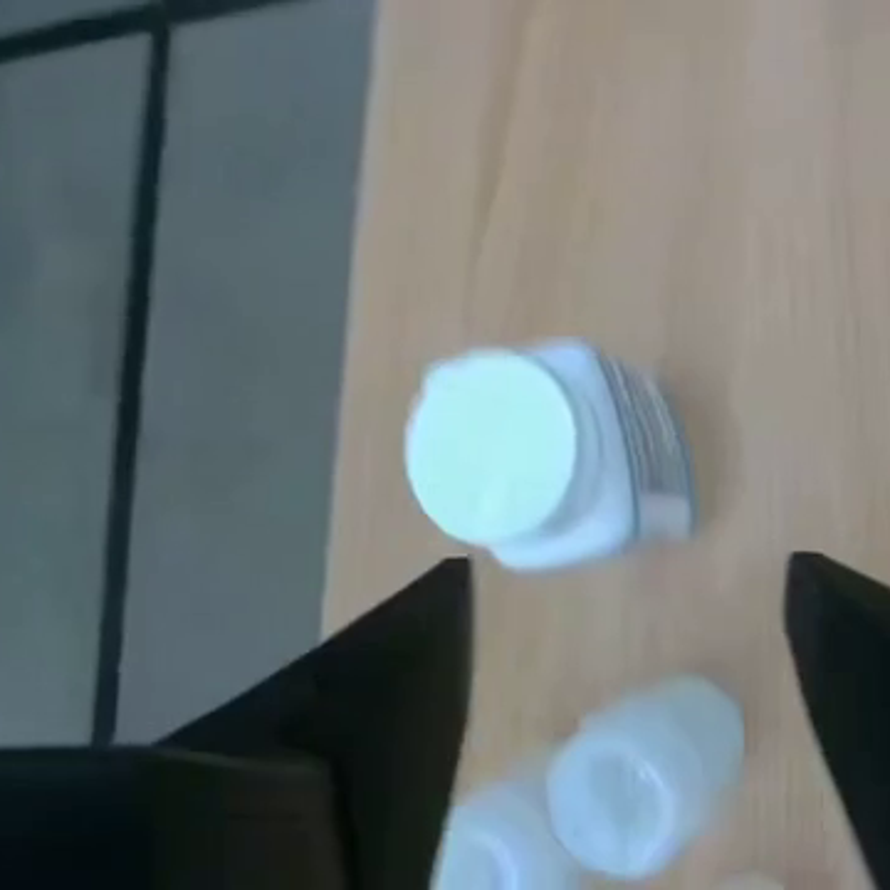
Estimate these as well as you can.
> left or right for the white cap at x=493, y=428
Left
> What's the sideways correction so the jaws line up with the white bottle at x=641, y=777?
Right: 0.8 cm
> In the wrist cam, what up/down offset separates the end effector's pointing axis from the white bottle at x=641, y=777?
Down: 6.7 cm
> Vertical offset of the white cap at x=493, y=428 w.r.t. gripper axis, end-effector frame.
Up: 0.4 cm
